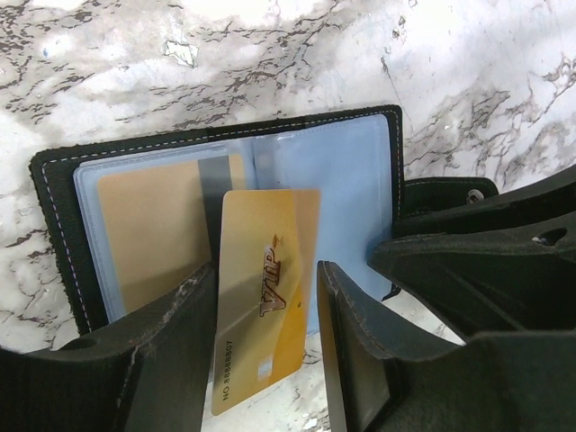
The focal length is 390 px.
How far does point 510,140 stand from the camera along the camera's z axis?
257 mm

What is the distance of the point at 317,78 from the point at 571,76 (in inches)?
9.04

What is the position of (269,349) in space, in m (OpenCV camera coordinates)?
(-0.008, 0.055, 0.161)

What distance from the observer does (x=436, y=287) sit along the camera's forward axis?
0.171 meters

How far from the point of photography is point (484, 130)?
24.0 centimetres

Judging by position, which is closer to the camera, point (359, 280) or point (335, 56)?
point (335, 56)

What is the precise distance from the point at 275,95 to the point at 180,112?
0.134ft

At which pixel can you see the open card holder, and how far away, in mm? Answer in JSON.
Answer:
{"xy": [336, 180], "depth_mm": 173}

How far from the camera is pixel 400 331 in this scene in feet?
0.265

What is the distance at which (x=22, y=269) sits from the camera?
0.410ft

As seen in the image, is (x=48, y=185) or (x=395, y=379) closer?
(x=395, y=379)

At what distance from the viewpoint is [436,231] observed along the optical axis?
0.187 meters

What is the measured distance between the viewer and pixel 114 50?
5.02 inches

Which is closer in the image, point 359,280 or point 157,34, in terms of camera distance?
point 157,34

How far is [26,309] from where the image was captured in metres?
0.128

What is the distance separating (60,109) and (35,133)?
0.035ft

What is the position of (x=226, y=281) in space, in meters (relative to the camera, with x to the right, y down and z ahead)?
(-0.022, 0.023, 0.138)

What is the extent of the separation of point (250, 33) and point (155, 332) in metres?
0.118
